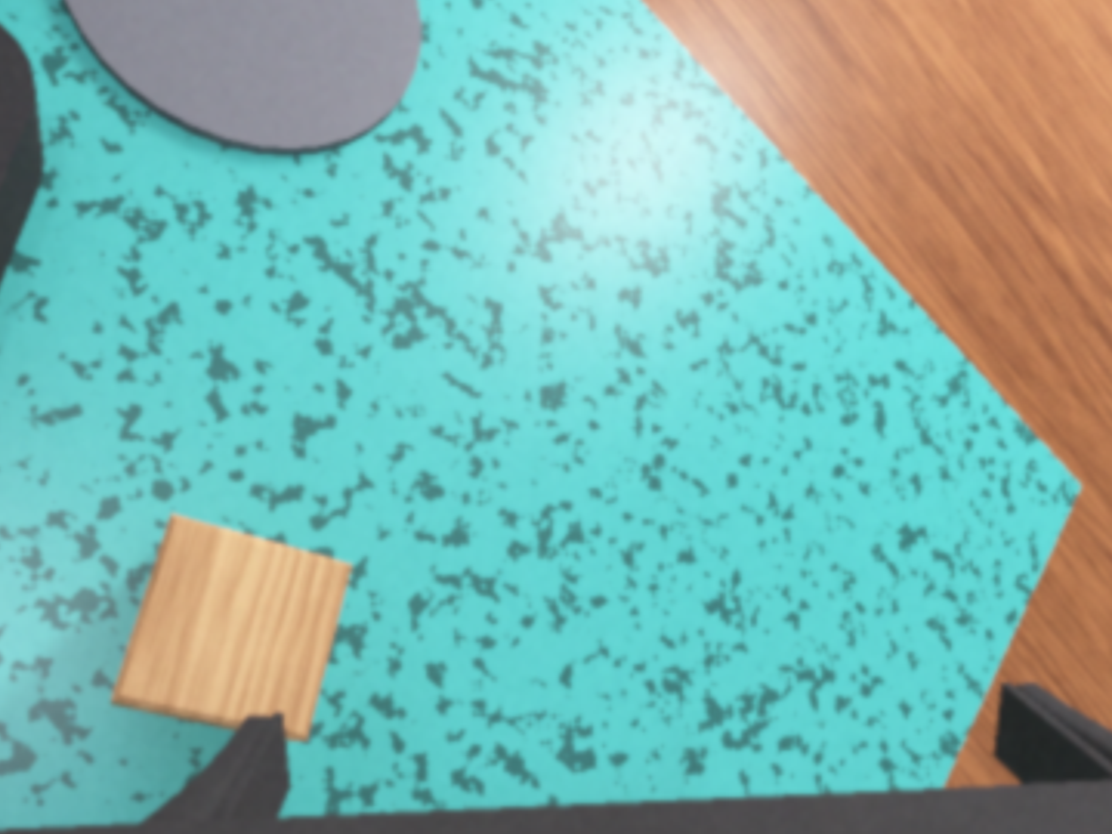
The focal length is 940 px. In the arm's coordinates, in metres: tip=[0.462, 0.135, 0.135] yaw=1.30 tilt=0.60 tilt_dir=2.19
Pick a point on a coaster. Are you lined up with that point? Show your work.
Coaster: pixel (248, 32)
Where the gripper would land if lowered vertically: (412, 732)
Error right in the image ≈ -0.045 m
Error up in the image ≈ 0.190 m
Image right, in the arm's axes = (cos(yaw), sin(yaw)) = (cos(1.30), sin(1.30)) = (0.267, 0.964)
Image up, in the arm's axes = (-sin(yaw), cos(yaw)) = (-0.964, 0.267)
Move = error right × image right + error up × image up = -0.045 × (0.267, 0.964) + 0.190 × (-0.964, 0.267) = (-0.195, 0.007) m
Goal = tip + move = (0.462, 0.135) + (-0.195, 0.007) = (0.267, 0.142) m
Distance to move = √((-0.195)² + 0.007²) = 0.195 m
Lined up (within 0.02 m)? 0.195 ≥ 0.02, so no
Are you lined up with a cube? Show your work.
Cube: pixel (233, 628)
Where the gripper would land if lowered vertically: (412, 732)
Error right in the image ≈ -0.049 m
Error up in the image ≈ 0.023 m
Image right, in the arm's axes = (cos(yaw), sin(yaw)) = (cos(1.30), sin(1.30)) = (0.267, 0.964)
Image up, in the arm's axes = (-sin(yaw), cos(yaw)) = (-0.964, 0.267)
Move = error right × image right + error up × image up = -0.049 × (0.267, 0.964) + 0.023 × (-0.964, 0.267) = (-0.035, -0.041) m
Goal = tip + move = (0.462, 0.135) + (-0.035, -0.041) = (0.427, 0.094) m
Distance to move = √((-0.035)² + (-0.041)²) = 0.054 m
Lined up (within 0.02 m)? 0.054 ≥ 0.02, so no
